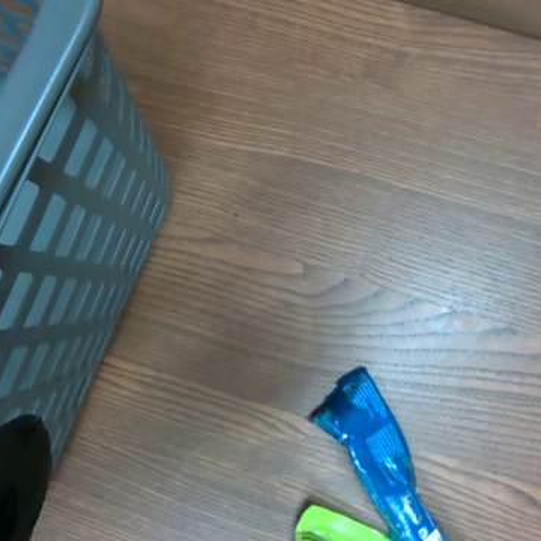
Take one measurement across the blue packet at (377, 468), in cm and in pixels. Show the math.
True span: about 4.4 cm
Edges: (360, 480), (408, 448)
Span in pixels = sqrt((408 - 360)^2 + (480 - 448)^2) = 58 px
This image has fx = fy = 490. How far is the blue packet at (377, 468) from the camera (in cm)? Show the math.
Distance from the camera = focal length * true span / span in pixels = 490 * 4.4 / 58 = 37.2 cm
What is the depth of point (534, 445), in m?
0.401
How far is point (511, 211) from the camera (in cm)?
42.2
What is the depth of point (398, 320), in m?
0.415
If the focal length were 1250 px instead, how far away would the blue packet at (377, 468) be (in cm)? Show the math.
Distance from the camera = focal length * true span / span in pixels = 1250 * 4.4 / 58 = 94.8 cm
